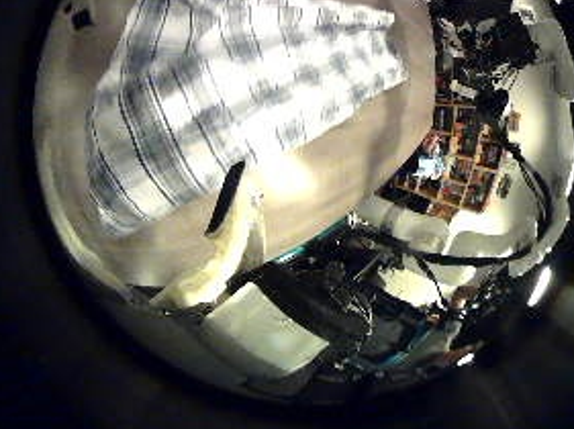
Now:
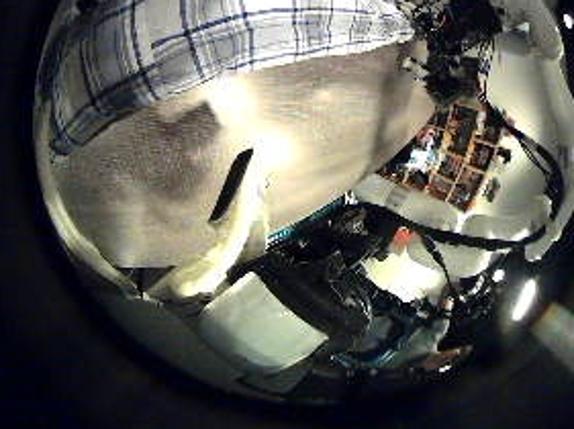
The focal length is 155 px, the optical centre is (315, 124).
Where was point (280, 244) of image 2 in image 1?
[292, 261]
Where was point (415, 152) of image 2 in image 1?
[422, 160]
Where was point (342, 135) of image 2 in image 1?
[330, 179]
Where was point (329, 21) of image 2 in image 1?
[304, 123]
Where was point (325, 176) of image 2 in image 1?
[321, 209]
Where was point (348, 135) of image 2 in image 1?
[336, 178]
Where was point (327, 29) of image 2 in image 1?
[303, 128]
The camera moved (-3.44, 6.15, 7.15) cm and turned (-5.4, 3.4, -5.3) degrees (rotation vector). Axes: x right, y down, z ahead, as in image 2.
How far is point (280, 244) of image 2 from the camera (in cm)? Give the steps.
Same point in image 1: (292, 261)
Lens distortion: too large to triangulate
Depth ≈ 33.5 cm
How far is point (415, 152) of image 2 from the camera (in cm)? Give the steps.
Same point in image 1: (422, 160)
Lens distortion: too large to triangulate
Depth ≈ 135.5 cm
